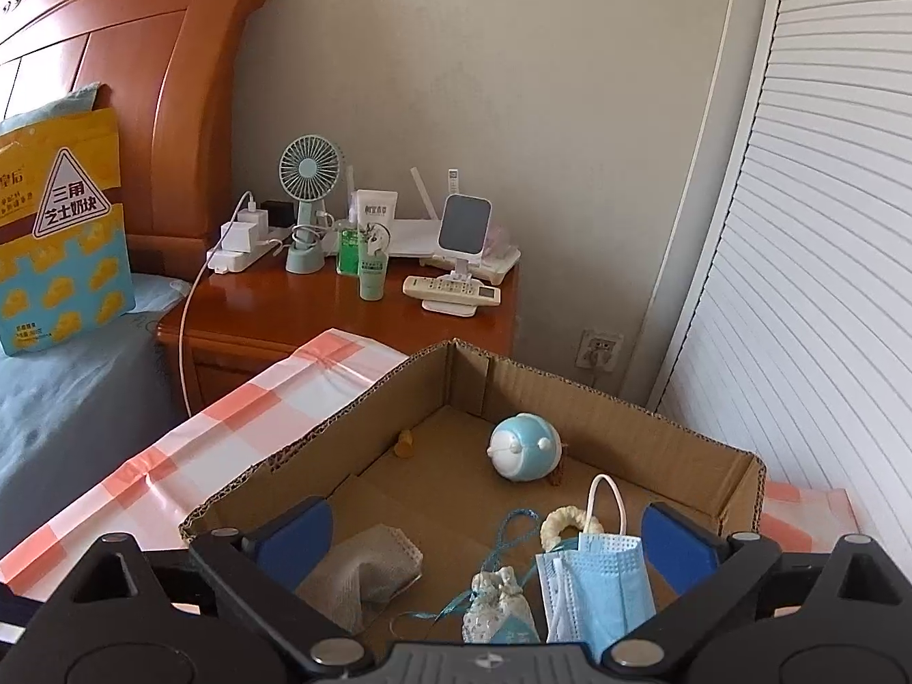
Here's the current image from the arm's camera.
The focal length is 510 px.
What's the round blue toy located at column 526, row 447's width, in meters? About 0.047 m
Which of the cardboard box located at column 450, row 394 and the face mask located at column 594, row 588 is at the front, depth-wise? The face mask
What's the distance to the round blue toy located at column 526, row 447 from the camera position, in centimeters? About 32.3 cm
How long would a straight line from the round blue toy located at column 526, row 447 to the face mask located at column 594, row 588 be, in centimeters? About 12.3 cm
